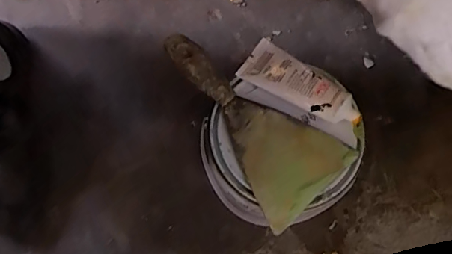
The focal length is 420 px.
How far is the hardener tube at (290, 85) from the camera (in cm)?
41.9
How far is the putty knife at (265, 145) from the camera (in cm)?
41.5
